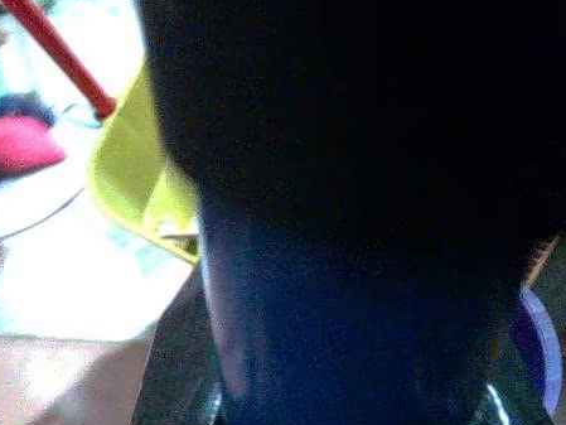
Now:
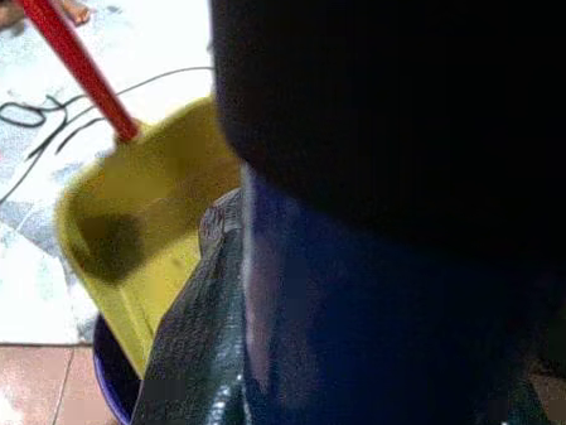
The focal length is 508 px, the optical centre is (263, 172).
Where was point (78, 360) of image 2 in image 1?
hidden
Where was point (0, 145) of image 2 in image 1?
[68, 145]
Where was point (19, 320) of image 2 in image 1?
[92, 318]
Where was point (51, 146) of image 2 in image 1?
hidden
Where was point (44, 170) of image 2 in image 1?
hidden
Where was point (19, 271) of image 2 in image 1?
[90, 270]
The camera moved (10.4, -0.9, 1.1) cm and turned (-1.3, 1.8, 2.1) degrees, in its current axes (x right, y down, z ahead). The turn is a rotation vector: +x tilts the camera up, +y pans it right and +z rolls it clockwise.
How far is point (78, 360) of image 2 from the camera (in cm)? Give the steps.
In image 1: hidden, so can't triangulate
Depth ≈ 84.2 cm
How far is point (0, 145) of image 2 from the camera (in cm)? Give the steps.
In image 1: (68, 145)
Lens distortion: small
Corrected for the turn = (68, 145) rotated by (1.3, -1.8, -2.1) degrees = (48, 141)
Disparity in x = 48 − 0 = 48 px
Pixels from centre = 48 − 263 = -215 px
Depth = (focal length × move right − pixels from centre × move ahead) ÷ disparity = (508 × 10.4 − (-215) × 1.1) ÷ 48 = (5283.2 − (-236.5)) ÷ 48 = 5519.7 ÷ 48 = 115.0 cm
